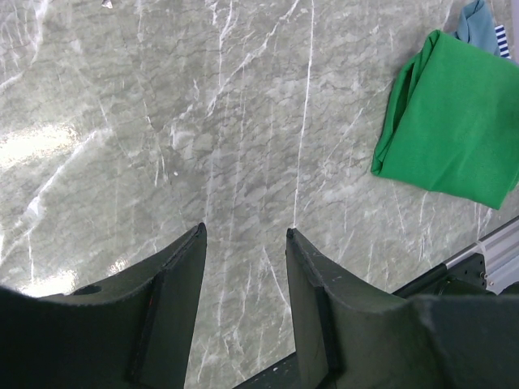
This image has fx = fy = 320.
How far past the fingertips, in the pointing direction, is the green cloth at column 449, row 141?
About 22.1 centimeters along the axis.
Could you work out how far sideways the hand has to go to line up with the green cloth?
23.9 centimeters to the right.
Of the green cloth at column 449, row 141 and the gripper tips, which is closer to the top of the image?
The green cloth at column 449, row 141 is closer to the top edge than the gripper tips.
